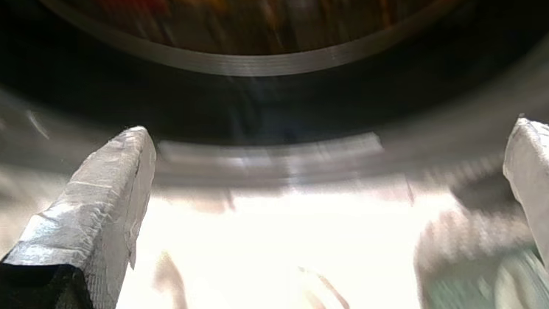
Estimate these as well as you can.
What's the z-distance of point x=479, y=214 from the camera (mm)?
Looks like 891 mm.

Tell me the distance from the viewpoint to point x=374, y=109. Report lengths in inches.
That's 20 in.

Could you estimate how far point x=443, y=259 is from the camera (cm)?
Approximately 87 cm.

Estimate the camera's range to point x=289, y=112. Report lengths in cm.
Its depth is about 52 cm.

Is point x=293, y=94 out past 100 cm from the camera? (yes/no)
no

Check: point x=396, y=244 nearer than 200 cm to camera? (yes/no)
yes

